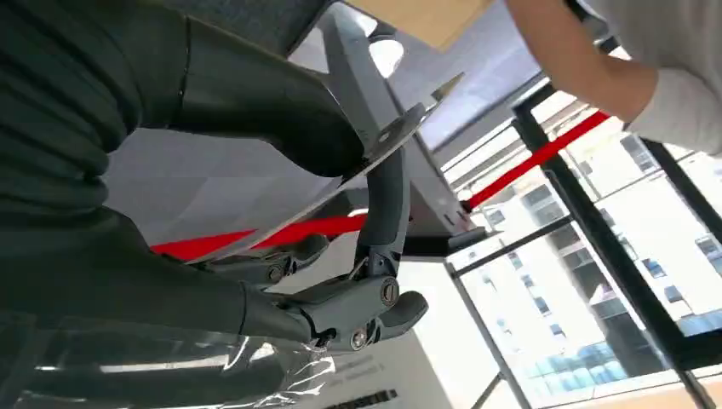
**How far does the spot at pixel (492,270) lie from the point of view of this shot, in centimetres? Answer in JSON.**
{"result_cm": 392.2}

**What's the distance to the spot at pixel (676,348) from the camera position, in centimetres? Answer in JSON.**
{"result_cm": 282.3}

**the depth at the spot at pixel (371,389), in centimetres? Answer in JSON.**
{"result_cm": 346.7}

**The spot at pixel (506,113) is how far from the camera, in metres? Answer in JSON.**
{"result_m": 3.539}

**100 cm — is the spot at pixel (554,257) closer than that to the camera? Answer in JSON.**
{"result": false}

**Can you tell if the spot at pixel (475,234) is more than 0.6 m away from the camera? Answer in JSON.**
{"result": true}

